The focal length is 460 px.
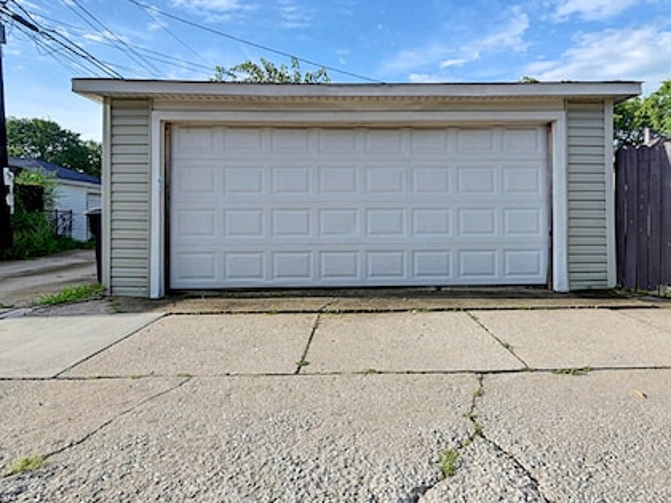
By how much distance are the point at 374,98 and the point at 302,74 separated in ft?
62.3

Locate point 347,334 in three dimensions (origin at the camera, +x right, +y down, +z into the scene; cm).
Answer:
(13, 75, 424)

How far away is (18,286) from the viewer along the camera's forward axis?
7.60m

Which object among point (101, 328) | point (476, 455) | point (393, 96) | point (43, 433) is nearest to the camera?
point (476, 455)

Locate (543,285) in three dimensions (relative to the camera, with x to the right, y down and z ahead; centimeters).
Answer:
(290, 46, 614)

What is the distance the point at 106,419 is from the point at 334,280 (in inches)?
155

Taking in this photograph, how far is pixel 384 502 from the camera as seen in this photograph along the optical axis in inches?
72.1

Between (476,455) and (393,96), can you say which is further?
(393,96)

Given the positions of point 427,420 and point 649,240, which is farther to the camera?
point 649,240

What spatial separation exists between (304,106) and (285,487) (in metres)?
5.00

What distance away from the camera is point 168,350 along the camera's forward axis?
393cm

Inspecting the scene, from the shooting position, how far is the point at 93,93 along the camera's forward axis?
19.6ft

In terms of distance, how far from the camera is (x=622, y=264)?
5.86 meters

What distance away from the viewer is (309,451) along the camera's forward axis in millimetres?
2242

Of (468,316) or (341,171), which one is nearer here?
(468,316)

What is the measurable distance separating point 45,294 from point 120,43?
30.9 ft

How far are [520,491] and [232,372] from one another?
2097mm

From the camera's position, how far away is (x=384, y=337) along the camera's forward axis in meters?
4.10

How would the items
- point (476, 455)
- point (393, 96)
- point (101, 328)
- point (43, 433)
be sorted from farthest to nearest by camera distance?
1. point (393, 96)
2. point (101, 328)
3. point (43, 433)
4. point (476, 455)

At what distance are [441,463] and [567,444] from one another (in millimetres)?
649

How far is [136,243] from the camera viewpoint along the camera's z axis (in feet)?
20.6

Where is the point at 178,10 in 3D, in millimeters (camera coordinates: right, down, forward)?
(-4573, -7124, 13555)

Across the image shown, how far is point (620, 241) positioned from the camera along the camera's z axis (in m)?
5.87
